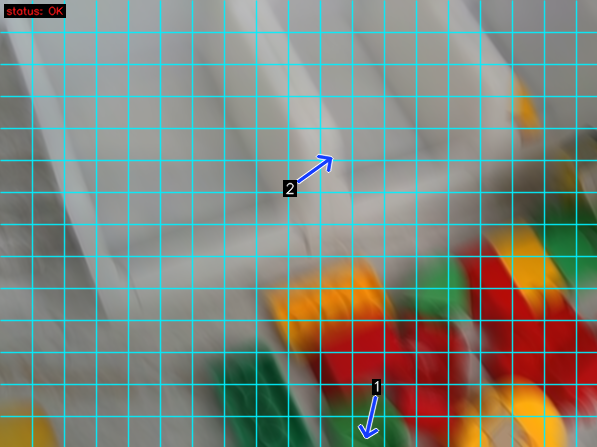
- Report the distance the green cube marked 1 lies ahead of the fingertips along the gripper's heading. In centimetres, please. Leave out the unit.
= 12.8
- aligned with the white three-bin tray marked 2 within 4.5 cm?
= yes
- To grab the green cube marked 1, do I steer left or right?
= right
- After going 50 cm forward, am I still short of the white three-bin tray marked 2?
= no
